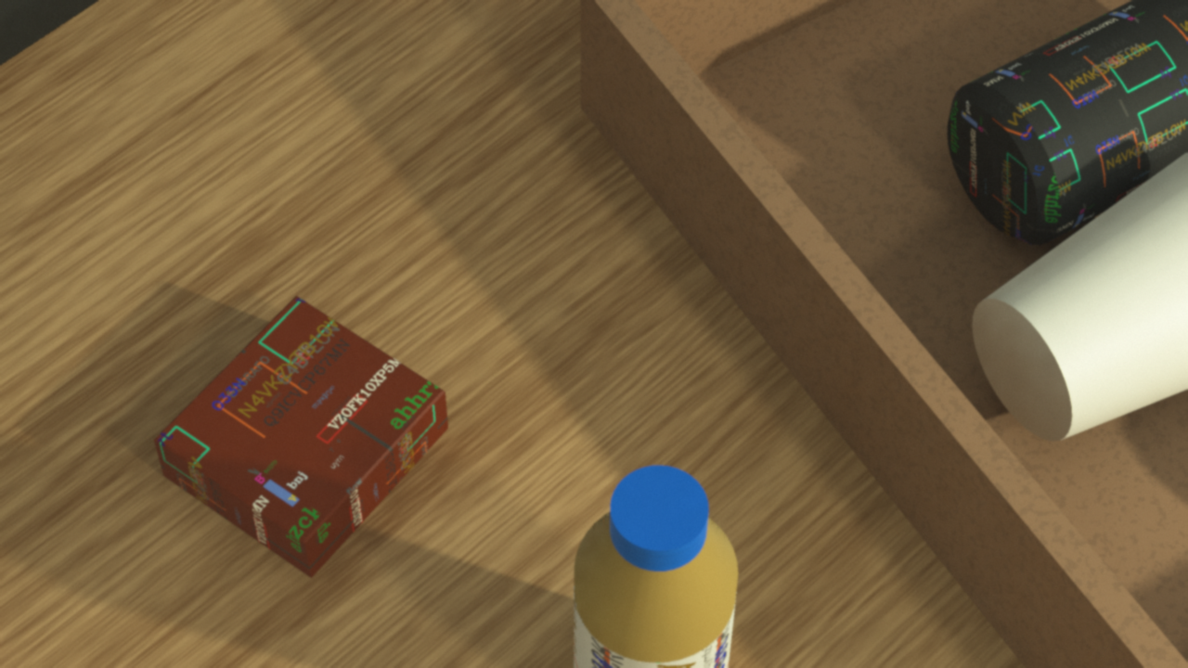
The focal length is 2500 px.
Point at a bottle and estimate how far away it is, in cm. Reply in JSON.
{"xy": [654, 579], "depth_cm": 76.5}
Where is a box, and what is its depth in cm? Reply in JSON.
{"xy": [303, 435], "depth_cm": 89.4}
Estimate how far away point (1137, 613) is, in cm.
80.2
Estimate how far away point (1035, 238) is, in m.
0.949
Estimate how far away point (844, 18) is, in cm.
103.7
